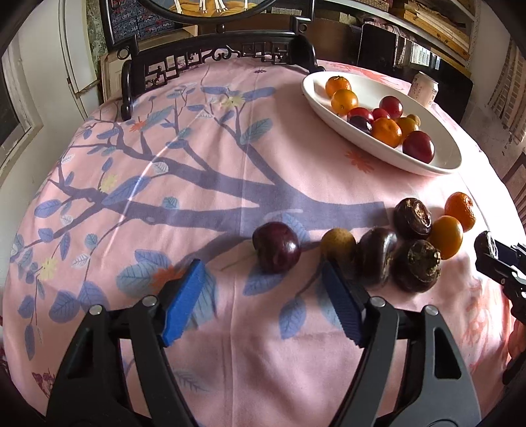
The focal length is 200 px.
The range from the camera to the small dull yellow-brown fruit is 11.4 centimeters.
A grasp on the shiny dark plum requires a jaw opening of about 2.5 centimeters.
The estimated depth of the shiny dark plum from the camera is 10.7 centimeters.
